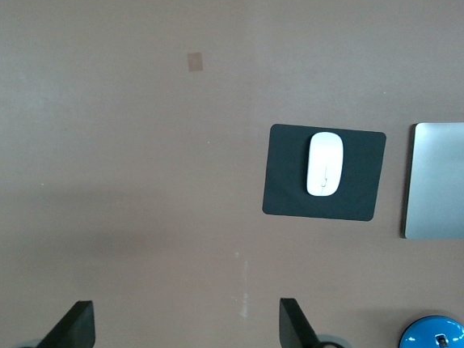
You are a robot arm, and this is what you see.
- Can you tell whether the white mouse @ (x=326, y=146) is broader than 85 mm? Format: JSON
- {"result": false}
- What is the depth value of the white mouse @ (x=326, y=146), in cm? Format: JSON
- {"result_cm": 53.8}
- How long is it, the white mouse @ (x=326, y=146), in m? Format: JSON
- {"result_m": 0.110}
